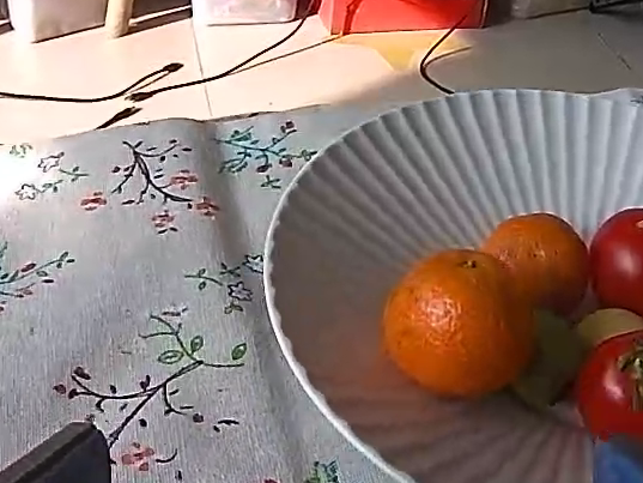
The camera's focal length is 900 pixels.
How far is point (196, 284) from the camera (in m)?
0.299
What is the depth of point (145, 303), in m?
0.292
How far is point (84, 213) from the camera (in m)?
0.327
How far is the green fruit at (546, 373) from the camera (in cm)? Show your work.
True span ≈ 2.8 cm
Endpoints: (535, 409), (564, 320)
Span in pixels = √((564 - 535)² + (409 - 320)²) = 94 px
Distance = focal length · true span / span in pixels = 900 · 2.8 / 94 = 26.8 cm
